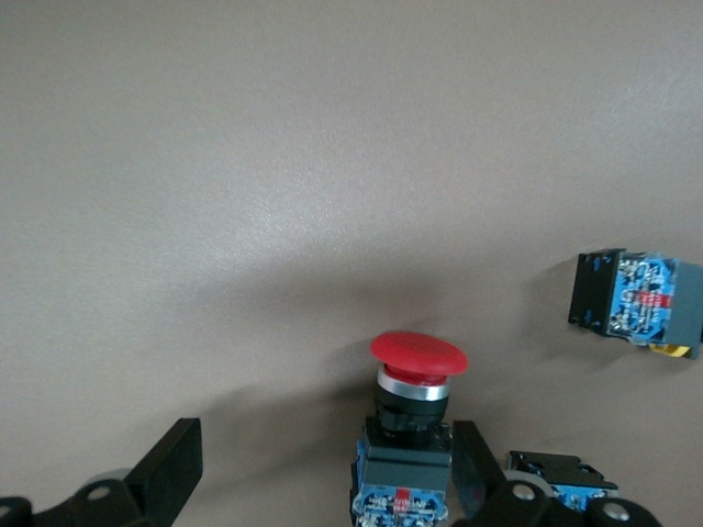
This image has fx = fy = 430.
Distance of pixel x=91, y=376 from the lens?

That's 18.1 cm.

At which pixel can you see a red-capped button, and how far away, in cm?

x=412, y=440, 16.4 cm

